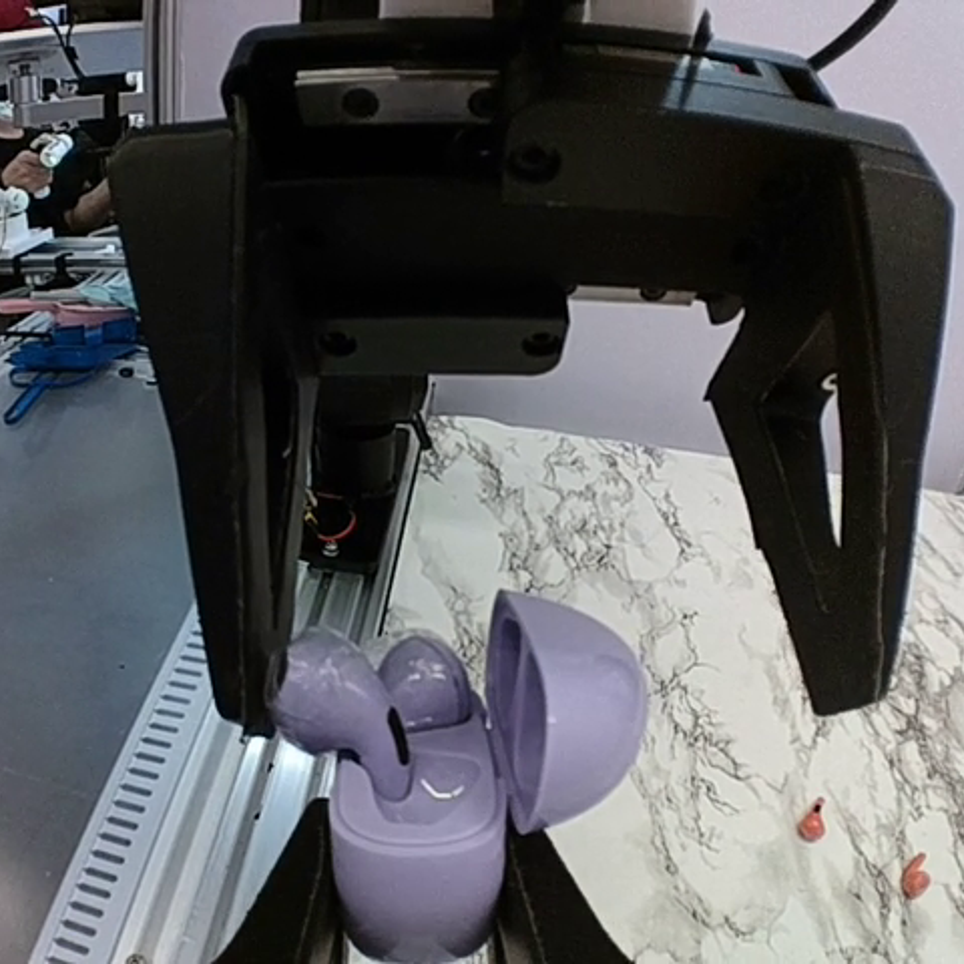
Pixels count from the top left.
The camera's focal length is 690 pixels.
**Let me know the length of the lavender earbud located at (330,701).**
1.9cm

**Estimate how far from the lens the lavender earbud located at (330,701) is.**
7.9cm

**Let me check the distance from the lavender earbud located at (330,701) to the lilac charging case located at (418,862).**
2.3cm

